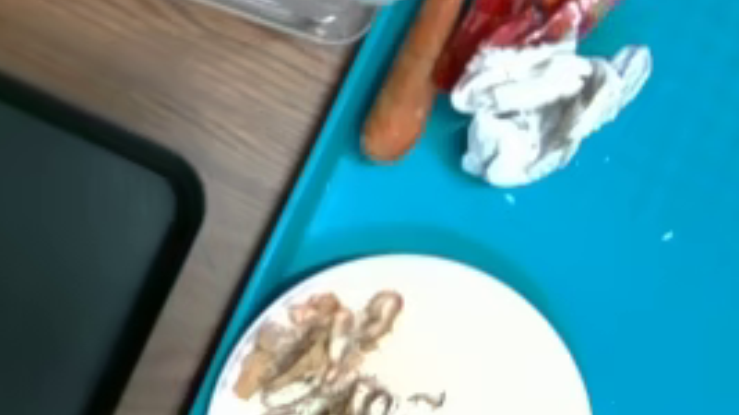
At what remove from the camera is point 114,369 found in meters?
0.415

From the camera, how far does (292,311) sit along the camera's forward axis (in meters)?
0.429

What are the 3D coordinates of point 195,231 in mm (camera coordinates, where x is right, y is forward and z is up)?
(-84, 427, -11)

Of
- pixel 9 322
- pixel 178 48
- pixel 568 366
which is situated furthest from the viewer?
pixel 568 366

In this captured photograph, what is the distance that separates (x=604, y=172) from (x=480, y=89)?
9.3 cm

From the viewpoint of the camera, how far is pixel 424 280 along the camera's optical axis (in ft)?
1.460

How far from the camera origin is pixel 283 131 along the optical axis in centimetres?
44.3

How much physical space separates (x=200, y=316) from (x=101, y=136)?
0.325 feet

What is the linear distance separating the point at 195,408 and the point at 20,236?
0.116 metres

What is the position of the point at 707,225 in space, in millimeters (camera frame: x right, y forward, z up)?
(165, 500, -9)

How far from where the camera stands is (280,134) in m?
0.442

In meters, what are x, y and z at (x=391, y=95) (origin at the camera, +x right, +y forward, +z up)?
(0.008, 0.431, 0.052)

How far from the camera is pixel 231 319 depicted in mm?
434

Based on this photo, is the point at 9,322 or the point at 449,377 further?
the point at 449,377

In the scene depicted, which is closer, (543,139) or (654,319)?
(543,139)

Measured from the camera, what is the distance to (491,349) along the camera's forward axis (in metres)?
0.456

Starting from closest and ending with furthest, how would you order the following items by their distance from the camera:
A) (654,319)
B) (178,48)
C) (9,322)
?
(9,322)
(178,48)
(654,319)

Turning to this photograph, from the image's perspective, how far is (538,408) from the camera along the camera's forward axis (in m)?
0.461

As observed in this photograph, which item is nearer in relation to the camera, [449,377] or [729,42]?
[449,377]

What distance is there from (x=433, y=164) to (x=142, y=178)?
0.143m

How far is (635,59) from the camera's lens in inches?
17.63

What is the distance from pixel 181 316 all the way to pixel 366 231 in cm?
10.0

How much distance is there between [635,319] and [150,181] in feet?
0.827
